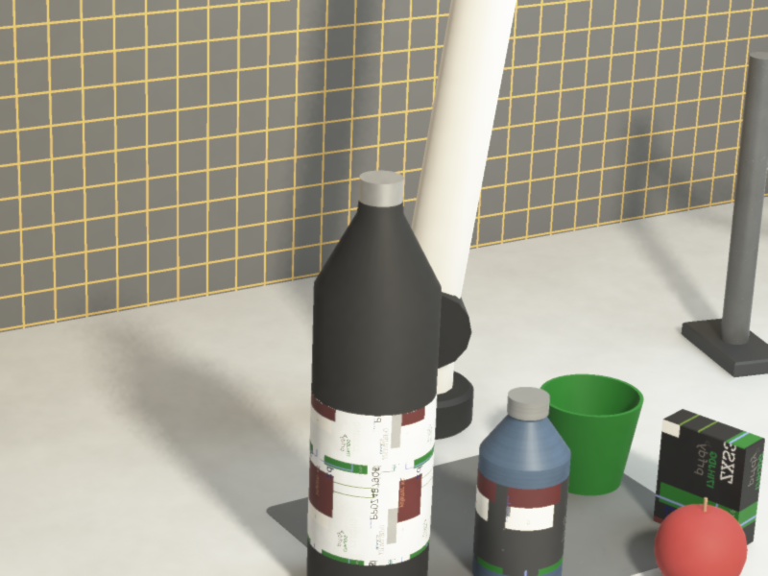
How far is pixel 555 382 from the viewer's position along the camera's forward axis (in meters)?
1.638

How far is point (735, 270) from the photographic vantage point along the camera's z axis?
185.6 cm

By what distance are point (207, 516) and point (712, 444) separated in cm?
39.0

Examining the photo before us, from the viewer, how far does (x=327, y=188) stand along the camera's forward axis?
2.020 metres

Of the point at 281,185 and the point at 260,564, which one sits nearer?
the point at 260,564

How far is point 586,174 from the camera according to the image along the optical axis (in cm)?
218.9

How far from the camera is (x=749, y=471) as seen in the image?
1511 mm

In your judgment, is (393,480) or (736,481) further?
(736,481)

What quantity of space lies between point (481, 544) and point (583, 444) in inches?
6.43

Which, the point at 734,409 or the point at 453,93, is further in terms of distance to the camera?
the point at 734,409

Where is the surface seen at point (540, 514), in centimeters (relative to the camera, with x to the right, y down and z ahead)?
(11.2, 16.1, 143.9)

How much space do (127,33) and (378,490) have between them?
24.98 inches

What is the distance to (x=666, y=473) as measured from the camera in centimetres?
155.4

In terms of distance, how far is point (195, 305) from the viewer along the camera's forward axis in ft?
6.440

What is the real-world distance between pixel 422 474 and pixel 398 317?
0.127m

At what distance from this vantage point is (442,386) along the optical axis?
5.584ft

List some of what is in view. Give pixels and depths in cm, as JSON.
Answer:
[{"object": "cup", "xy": [594, 434], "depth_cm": 158.2}]

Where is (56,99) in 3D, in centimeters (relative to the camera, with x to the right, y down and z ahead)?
(-29.8, -17.1, 183.4)
